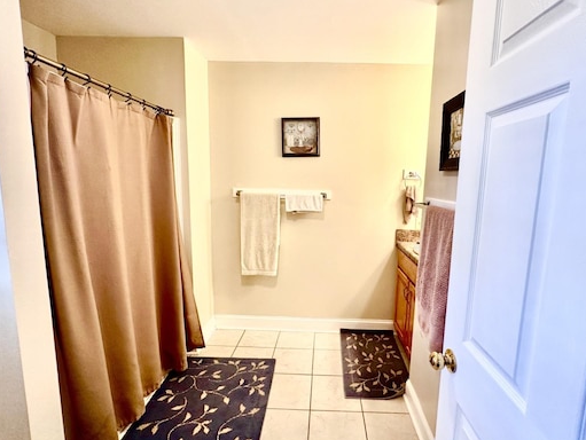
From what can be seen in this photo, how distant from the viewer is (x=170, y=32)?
2.09 m

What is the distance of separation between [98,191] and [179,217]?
0.76 metres

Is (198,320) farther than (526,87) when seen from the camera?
Yes

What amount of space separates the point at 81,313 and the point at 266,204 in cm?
152

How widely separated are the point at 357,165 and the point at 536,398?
220 centimetres

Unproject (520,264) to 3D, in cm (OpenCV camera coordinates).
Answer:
(47, 9, 55)

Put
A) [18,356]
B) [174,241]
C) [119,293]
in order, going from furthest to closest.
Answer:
[174,241], [119,293], [18,356]

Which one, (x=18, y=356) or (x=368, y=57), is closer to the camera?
(x=18, y=356)

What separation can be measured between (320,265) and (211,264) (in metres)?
1.02

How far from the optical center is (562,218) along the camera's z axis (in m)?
0.44

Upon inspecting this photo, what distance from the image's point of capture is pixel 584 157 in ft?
1.32

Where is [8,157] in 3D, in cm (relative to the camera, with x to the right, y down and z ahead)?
(-89, -20, 100)

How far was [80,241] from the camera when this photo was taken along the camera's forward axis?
52.4 inches

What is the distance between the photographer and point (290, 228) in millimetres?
2676

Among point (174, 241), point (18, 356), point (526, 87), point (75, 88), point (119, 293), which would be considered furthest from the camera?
point (174, 241)

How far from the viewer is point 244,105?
255cm

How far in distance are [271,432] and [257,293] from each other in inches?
49.2

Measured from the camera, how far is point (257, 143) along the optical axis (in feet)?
8.50

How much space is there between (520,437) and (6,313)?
57.4 inches

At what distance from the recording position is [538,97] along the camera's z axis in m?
0.51

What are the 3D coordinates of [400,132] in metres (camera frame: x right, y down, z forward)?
(0.95, -0.77, 2.43)

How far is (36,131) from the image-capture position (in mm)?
1192

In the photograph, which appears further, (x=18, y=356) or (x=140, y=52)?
(x=140, y=52)
